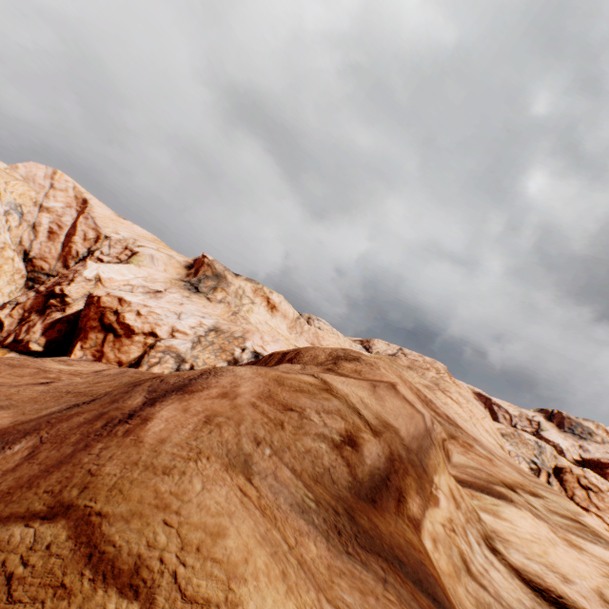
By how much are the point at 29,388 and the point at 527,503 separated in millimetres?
8977

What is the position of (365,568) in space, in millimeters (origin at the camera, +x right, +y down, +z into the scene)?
(506, 2178, 2512)

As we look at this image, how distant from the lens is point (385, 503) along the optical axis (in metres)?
3.74

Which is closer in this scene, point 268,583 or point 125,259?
point 268,583

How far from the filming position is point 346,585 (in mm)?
2221

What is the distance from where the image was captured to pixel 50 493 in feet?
7.89

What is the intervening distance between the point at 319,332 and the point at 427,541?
39082mm

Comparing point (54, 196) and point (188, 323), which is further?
point (54, 196)

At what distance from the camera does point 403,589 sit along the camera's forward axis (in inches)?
97.7

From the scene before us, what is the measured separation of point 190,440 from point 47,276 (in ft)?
136

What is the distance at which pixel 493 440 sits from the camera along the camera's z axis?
10.3 meters

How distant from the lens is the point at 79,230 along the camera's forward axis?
1373 inches

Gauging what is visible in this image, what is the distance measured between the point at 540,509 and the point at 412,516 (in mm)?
3329

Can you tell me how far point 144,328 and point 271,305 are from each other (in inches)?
731

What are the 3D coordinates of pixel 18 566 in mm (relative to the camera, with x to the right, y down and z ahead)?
(-1708, 1566, 1819)

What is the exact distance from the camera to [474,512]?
479cm

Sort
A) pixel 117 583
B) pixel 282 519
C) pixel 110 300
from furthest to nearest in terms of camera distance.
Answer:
pixel 110 300
pixel 282 519
pixel 117 583

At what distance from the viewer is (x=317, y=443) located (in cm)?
400

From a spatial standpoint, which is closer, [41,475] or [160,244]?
[41,475]

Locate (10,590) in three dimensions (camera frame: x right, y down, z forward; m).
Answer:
(-1.65, 1.61, 1.71)

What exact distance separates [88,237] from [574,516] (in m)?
43.2

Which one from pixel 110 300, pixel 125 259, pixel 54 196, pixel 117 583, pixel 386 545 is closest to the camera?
pixel 117 583

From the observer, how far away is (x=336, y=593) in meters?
2.11
